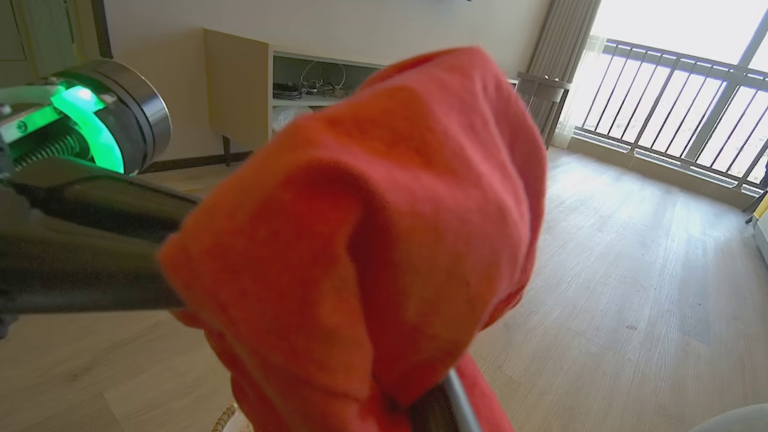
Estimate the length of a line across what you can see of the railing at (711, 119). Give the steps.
Physical size ~ 81.3 cm
Edge pixels: (698, 172), (725, 63)
Size in the image = sqrt((725 - 698)**2 + (172 - 63)**2) = 112 px
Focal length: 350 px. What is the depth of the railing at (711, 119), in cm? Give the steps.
Depth = focal length * physical size / size in the image = 350 * 81.3 / 112 = 254.1 cm
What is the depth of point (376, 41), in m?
1.807
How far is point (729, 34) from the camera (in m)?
2.438
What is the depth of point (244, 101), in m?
1.257
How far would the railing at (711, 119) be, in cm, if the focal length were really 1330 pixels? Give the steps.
Depth = focal length * physical size / size in the image = 1330 * 81.3 / 112 = 965.4 cm
